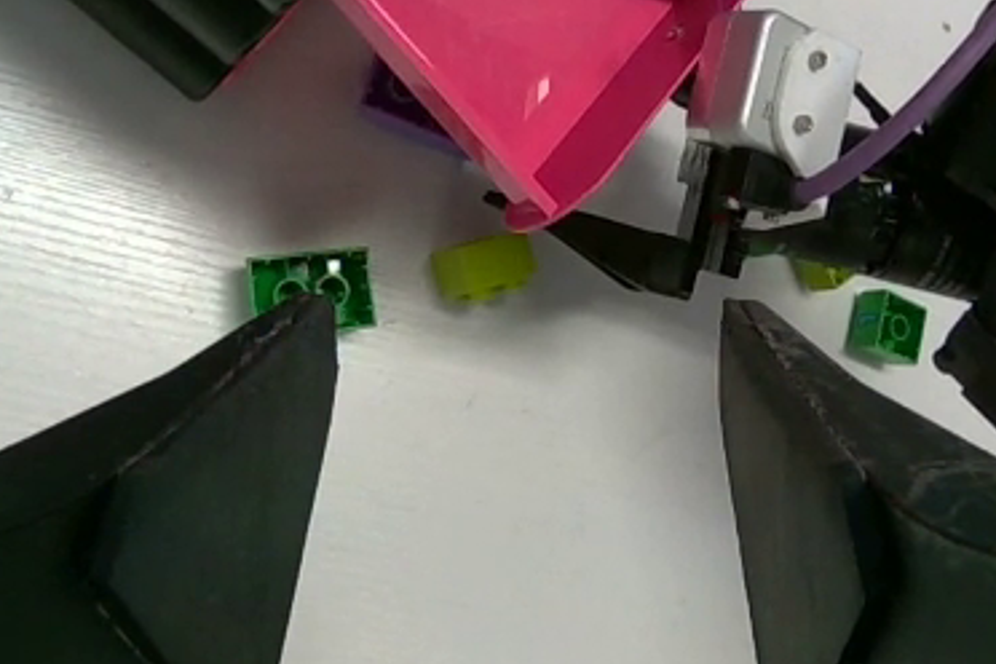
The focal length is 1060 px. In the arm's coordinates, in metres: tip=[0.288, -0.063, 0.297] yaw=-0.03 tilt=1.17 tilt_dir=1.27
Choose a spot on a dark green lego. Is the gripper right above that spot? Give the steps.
Dark green lego: pixel (887, 325)
Going straight down, the gripper lands at: (149, 380)
Gap right in the image ≈ 0.357 m
Gap up in the image ≈ 0.035 m
Image right, in the arm's axes = (cos(yaw), sin(yaw)) = (cos(-0.03), sin(-0.03)) = (1.000, -0.030)
Image up, in the arm's axes = (-sin(yaw), cos(yaw)) = (0.030, 1.000)
Move = gap right × image right + gap up × image up = 0.357 × (1.000, -0.030) + 0.035 × (0.030, 1.000) = (0.358, 0.024) m
Goal = tip + move = (0.288, -0.063) + (0.358, 0.024) = (0.646, -0.039) m
Distance to move = √(0.358² + 0.024²) = 0.359 m
Lined up (within 0.02 m)? 0.359 ≥ 0.02, so no
